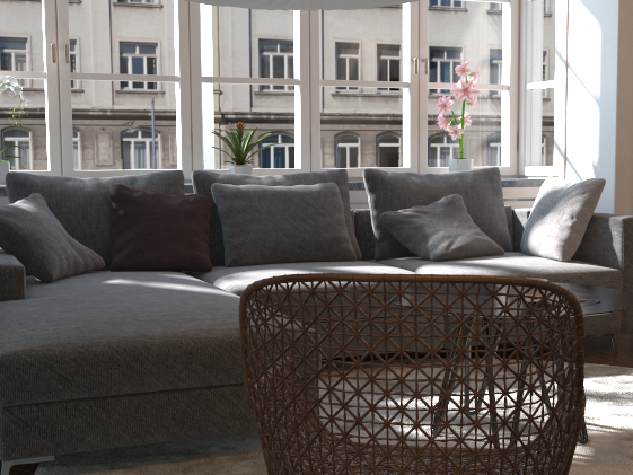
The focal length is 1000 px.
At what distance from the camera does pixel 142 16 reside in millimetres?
57988

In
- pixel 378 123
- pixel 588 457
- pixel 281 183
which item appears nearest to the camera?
pixel 588 457

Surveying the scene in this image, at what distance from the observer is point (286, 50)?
181 ft

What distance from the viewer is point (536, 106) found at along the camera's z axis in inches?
1243

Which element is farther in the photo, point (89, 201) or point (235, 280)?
point (89, 201)

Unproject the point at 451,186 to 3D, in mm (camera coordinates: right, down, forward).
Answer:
(724, -271, 5323)

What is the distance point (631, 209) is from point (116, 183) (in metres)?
2.73

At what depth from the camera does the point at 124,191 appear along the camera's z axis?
4627mm

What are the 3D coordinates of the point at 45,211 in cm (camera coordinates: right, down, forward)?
(-118, -11, 439)

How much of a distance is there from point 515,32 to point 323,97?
49.4 m

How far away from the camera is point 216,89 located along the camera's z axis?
55.8 meters

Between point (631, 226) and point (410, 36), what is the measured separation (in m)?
1.89

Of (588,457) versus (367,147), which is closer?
(588,457)

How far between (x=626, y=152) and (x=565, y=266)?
1033 millimetres

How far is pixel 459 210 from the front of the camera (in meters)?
5.17

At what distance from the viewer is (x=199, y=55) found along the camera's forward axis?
17.8 feet

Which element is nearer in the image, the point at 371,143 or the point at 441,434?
the point at 441,434

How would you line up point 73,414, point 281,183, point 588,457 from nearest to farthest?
point 73,414 → point 588,457 → point 281,183

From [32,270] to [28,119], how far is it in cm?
5694

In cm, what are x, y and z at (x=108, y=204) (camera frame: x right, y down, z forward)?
(-96, -15, 463)

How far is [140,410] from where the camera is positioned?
2.90 metres

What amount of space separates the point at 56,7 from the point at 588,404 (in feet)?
10.8

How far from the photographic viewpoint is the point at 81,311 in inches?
128
